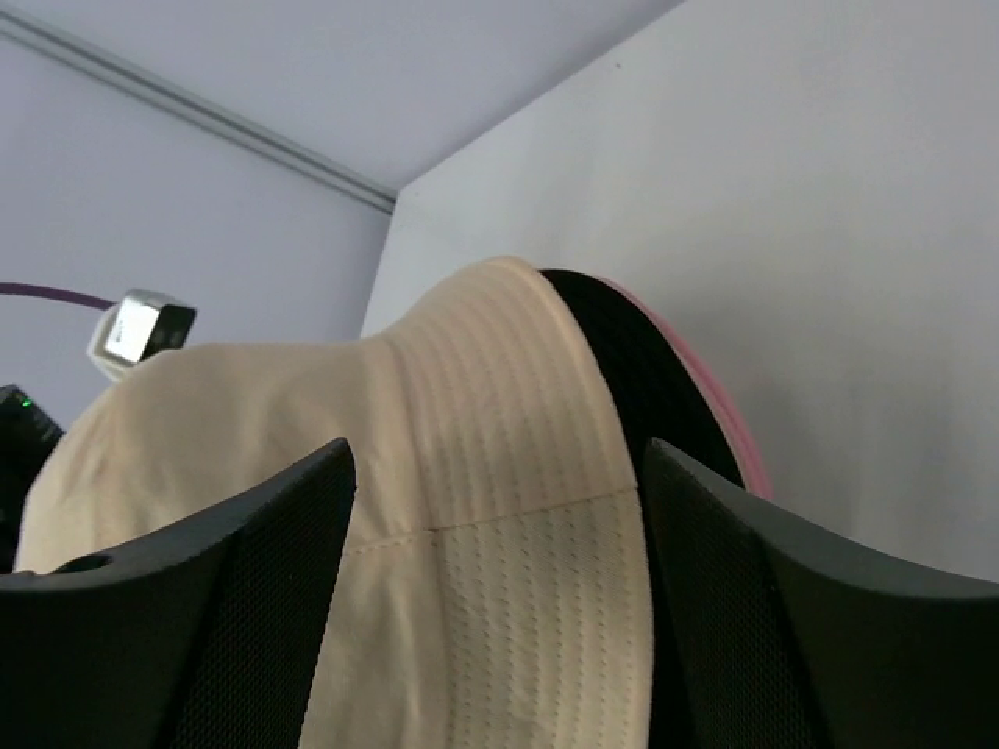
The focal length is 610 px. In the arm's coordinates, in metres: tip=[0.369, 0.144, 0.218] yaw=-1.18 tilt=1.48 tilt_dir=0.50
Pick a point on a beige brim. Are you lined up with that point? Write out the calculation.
Beige brim: pixel (486, 470)
Where the gripper would land if lowered vertically: (598, 477)
Error right in the picture ≈ -0.028 m
Error up in the picture ≈ 0.007 m
Picture right, in the arm's axes = (cos(yaw), sin(yaw)) = (cos(-1.18), sin(-1.18)) = (0.381, -0.925)
Picture up, in the arm's axes = (-sin(yaw), cos(yaw)) = (0.925, 0.381)
Move = error right × picture right + error up × picture up = -0.028 × (0.381, -0.925) + 0.007 × (0.925, 0.381) = (-0.004, 0.029) m
Target = tip + move = (0.369, 0.144) + (-0.004, 0.029) = (0.365, 0.173) m
Distance to move = √((-0.004)² + 0.029²) = 0.029 m
Lined up (within 0.02 m)? 0.029 ≥ 0.02, so no
